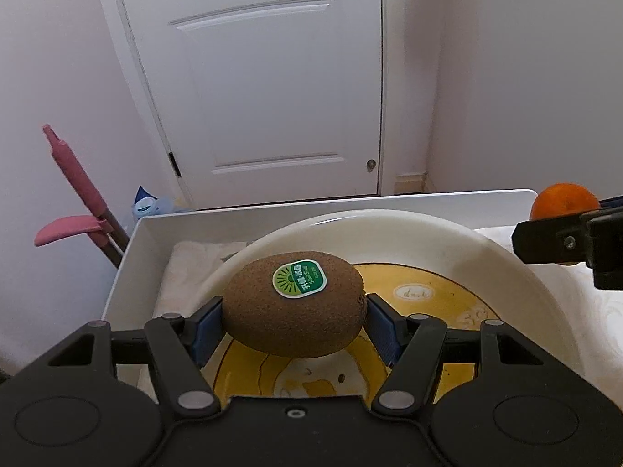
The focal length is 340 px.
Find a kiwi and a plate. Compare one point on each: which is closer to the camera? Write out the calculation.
Kiwi: pixel (295, 303), depth ≈ 12.2 cm
Plate: pixel (506, 256), depth ≈ 15.7 cm
Comparison: 12.2 < 15.7
Closer: kiwi
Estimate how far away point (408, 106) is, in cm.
104.6
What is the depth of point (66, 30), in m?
0.601
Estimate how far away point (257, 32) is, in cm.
86.7
